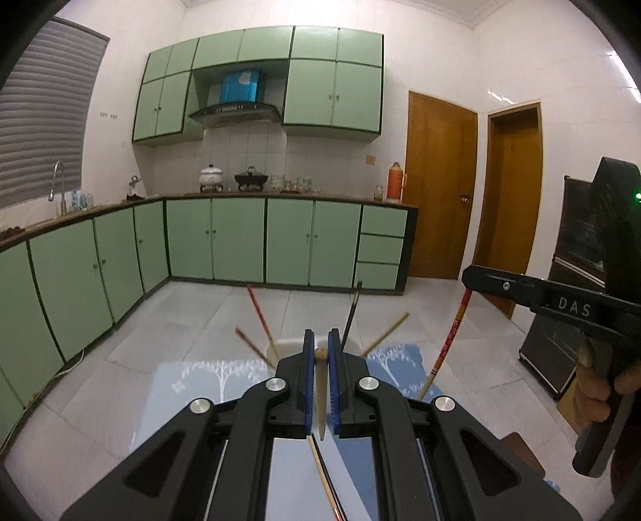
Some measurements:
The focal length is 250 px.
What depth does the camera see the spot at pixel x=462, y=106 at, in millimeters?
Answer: 1941 millimeters
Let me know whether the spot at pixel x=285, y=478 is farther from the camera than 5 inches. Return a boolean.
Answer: True
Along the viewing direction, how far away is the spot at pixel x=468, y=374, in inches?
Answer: 45.5 inches
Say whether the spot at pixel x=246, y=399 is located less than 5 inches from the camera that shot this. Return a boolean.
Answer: True
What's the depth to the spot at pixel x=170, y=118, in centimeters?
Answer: 159.3 centimeters
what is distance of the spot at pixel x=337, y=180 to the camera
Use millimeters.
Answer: 2278 millimeters
